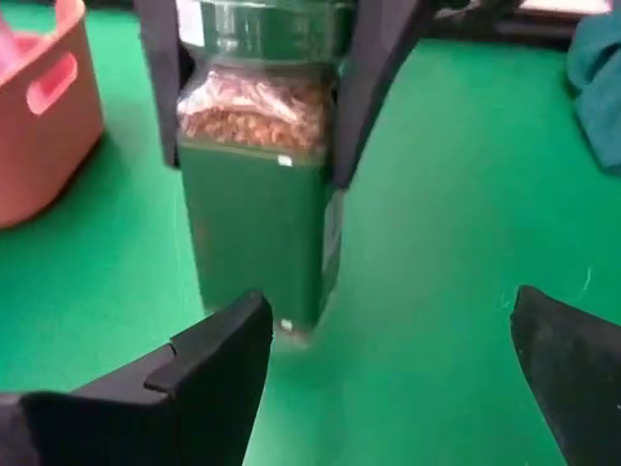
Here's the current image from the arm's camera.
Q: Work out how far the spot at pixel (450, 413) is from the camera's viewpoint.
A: 17.6 cm from the camera.
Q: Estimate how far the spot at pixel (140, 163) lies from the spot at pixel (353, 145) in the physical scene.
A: Roughly 21.3 cm.
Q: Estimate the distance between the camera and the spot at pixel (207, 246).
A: The depth is 12.7 cm.
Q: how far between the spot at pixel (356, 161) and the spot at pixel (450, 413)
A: Estimated: 12.6 cm.
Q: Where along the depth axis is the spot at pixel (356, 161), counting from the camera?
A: Looks like 11.4 cm.
